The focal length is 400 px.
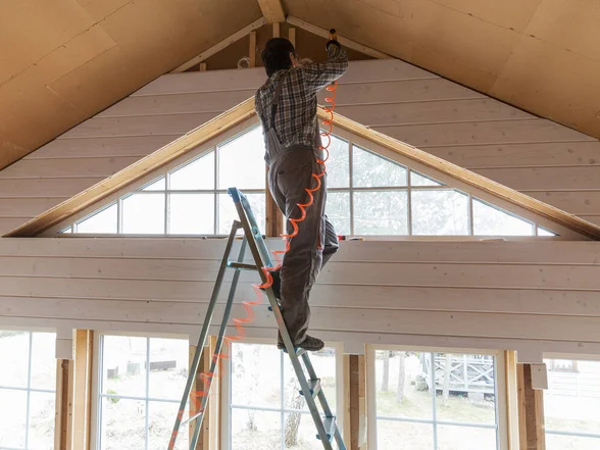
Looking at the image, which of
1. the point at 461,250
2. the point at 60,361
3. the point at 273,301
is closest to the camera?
the point at 273,301

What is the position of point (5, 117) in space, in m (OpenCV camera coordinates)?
(-1.60, -0.58, 2.18)

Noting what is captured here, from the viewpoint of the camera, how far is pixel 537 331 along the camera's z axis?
2.23 m

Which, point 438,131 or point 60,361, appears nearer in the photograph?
point 438,131

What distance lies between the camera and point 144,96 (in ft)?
8.16

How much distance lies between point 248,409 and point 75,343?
1.25 m

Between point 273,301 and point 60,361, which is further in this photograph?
point 60,361

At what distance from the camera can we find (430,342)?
2336 millimetres

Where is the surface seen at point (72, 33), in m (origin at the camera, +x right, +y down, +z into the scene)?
(-1.08, -0.91, 1.90)

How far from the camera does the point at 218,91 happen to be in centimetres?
242

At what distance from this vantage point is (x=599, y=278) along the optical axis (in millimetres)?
2149

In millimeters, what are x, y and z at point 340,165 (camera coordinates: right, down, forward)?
(255, -375, 2550)

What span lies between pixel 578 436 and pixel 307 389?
1837mm

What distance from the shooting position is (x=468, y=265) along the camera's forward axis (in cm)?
229

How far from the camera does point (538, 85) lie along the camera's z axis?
1.89 m

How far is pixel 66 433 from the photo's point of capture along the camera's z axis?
8.87ft

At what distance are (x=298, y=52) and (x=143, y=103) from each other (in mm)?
1002

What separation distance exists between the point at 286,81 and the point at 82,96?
4.69 feet

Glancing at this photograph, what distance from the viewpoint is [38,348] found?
2.95m

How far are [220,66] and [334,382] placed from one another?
2.13 metres

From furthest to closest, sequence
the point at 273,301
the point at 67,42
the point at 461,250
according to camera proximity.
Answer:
the point at 461,250 → the point at 67,42 → the point at 273,301

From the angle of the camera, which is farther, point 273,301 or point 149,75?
point 149,75

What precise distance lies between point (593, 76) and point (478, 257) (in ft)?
3.37
